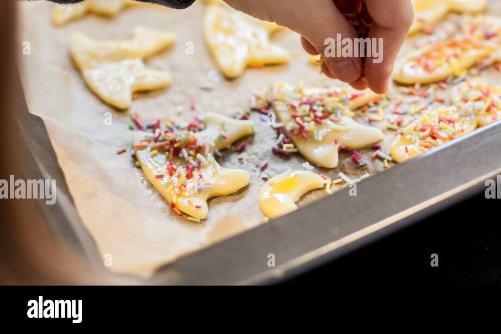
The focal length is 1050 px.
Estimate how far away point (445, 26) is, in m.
0.562
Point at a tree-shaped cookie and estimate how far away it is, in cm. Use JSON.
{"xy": [455, 117], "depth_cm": 48.6}
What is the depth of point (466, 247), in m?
0.401
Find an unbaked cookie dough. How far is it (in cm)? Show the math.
Position in the image: (191, 160)
Endpoints: (142, 172), (252, 132)
Apparent size = √((252 − 142)² + (172 − 132)²) = 117 px
Physical size ≈ 5.2 cm
Depth = focal length × physical size ÷ apparent size = 1050 × 5.2 ÷ 117 = 46.7 cm
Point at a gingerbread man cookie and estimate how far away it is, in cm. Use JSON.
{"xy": [464, 50], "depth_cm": 53.4}
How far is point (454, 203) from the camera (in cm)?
37.7
